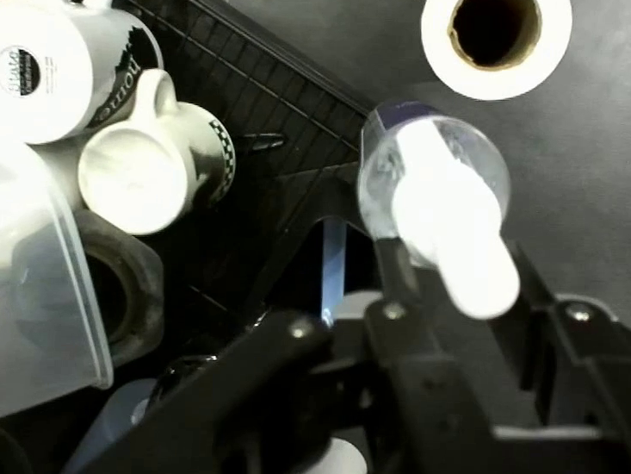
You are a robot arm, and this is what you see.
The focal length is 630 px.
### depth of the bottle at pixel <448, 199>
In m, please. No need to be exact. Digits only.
0.17

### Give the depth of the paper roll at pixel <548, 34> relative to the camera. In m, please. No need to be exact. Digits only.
0.27

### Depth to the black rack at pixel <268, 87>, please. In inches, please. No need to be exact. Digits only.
19

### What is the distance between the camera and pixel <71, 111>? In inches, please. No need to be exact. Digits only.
15

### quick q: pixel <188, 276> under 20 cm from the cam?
no

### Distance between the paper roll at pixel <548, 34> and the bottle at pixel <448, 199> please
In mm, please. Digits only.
148

